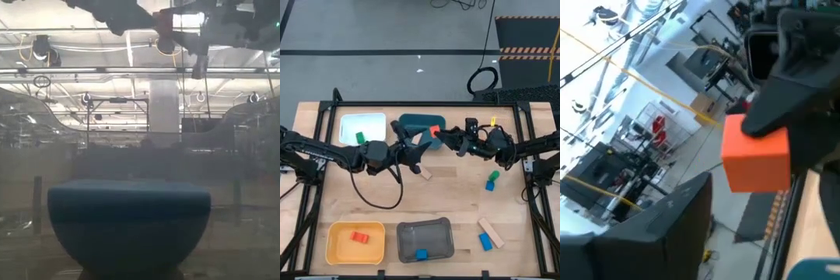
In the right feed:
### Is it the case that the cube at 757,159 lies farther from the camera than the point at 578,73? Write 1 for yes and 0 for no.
0

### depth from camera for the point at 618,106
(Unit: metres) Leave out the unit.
4.75

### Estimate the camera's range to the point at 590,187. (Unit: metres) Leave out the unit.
3.13

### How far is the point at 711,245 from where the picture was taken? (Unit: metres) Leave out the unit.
2.81

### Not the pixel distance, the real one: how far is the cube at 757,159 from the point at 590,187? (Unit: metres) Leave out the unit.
3.31

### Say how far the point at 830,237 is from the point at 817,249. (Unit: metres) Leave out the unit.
0.03

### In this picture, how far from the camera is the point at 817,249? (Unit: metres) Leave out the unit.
0.41

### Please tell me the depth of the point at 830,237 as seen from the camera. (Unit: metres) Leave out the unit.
0.41

